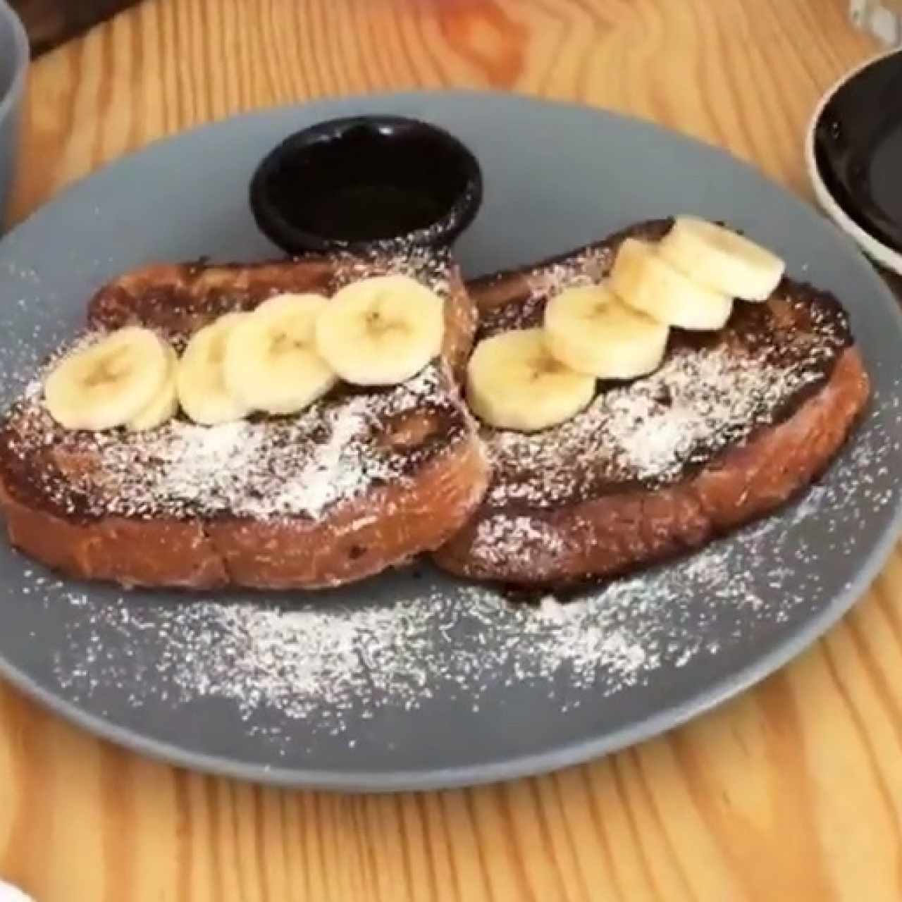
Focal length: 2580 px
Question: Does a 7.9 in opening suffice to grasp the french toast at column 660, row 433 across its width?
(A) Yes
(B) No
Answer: A

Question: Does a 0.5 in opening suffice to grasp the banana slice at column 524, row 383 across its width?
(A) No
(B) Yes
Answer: A

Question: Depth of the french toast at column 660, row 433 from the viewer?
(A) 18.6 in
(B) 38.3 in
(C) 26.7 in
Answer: C

